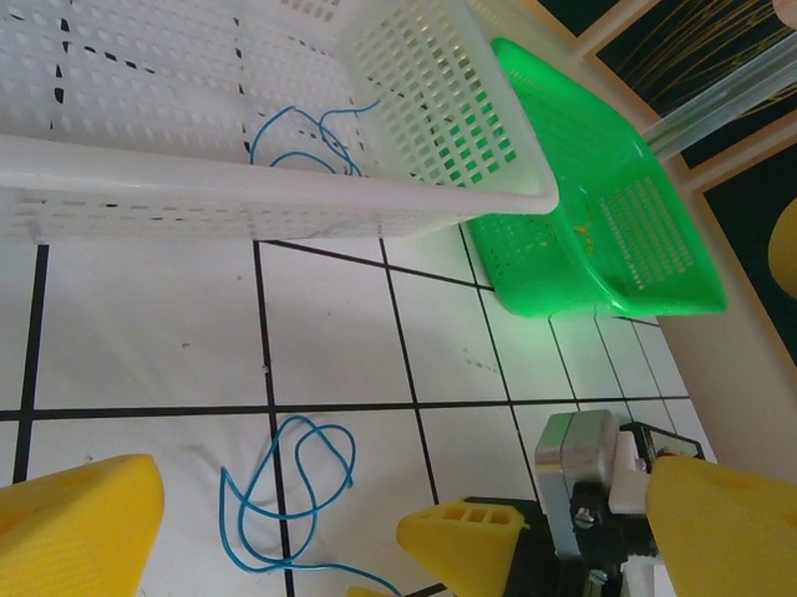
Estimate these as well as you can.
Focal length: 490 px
Given the wrist camera frame, should the end effector be moved up or down to point directly at the white basket at (137, 102)?
Answer:
up
How far do the fingertips need to slide left or right to match up with the white basket at (137, 102)? Report lengths in cm. Roughly is fine. Number only. Use signs: + is right.
Answer:
-14
Along the line the hand is pointing, how far ahead of the fingertips does the white basket at (137, 102) lie? Report lengths in cm. Roughly is fine. Number only.
Answer:
22
